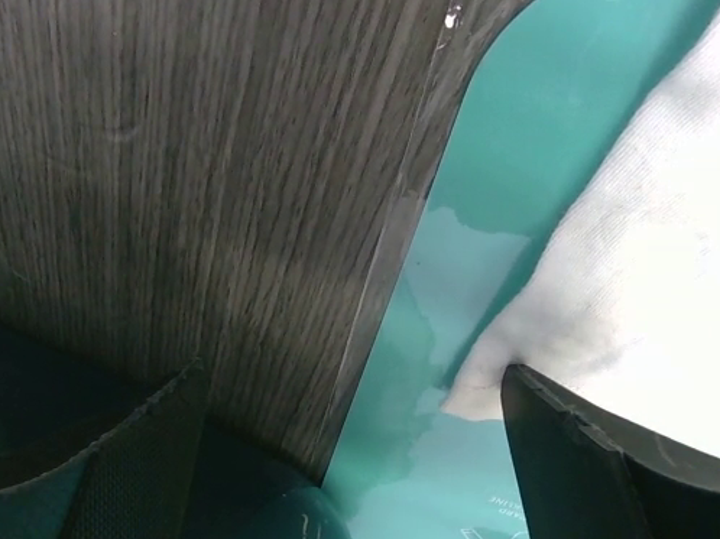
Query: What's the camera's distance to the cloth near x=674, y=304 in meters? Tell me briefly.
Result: Around 0.122m.
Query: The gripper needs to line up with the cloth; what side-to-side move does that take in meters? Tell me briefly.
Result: Probably 0.069m right.
